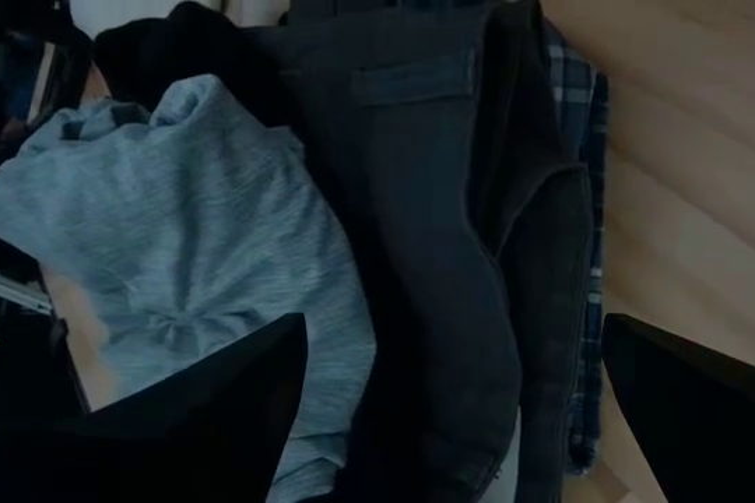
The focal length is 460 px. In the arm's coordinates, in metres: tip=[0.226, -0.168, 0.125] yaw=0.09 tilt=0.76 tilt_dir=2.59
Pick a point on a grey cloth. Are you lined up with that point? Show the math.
Grey cloth: pixel (164, 203)
Where the gripper would land, going straight down: (572, 312)
Gap right in the picture ≈ -0.112 m
Gap up in the picture ≈ 0.040 m
Picture right, in the arm's axes = (cos(yaw), sin(yaw)) = (cos(0.09), sin(0.09)) = (0.996, 0.090)
Picture up, in the arm's axes = (-sin(yaw), cos(yaw)) = (-0.090, 0.996)
Move = gap right * picture right + gap up * picture up = -0.112 * (0.996, 0.090) + 0.040 * (-0.090, 0.996) = (-0.115, 0.030) m
Target = tip + move = (0.226, -0.168) + (-0.115, 0.030) = (0.111, -0.138) m
Length of the move = sqrt((-0.115)^2 + 0.030^2) = 0.119 m
Lined up (within 0.02 m)? 0.119 >= 0.02, so no
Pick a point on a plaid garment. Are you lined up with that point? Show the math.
Plaid garment: pixel (576, 81)
Where the gripper would land, going straight down: (572, 312)
Gap right in the picture ≈ 0.000 m
Gap up in the picture ≈ 0.097 m
Picture right, in the arm's axes = (cos(yaw), sin(yaw)) = (cos(0.09), sin(0.09)) = (0.996, 0.090)
Picture up, in the arm's axes = (-sin(yaw), cos(yaw)) = (-0.090, 0.996)
Move = gap right * picture right + gap up * picture up = 0.000 * (0.996, 0.090) + 0.097 * (-0.090, 0.996) = (-0.009, 0.097) m
Target = tip + move = (0.226, -0.168) + (-0.009, 0.097) = (0.217, -0.071) m
Length of the move = sqrt((-0.009)^2 + 0.097^2) = 0.097 m
Lined up (within 0.02 m)? 0.097 >= 0.02, so no
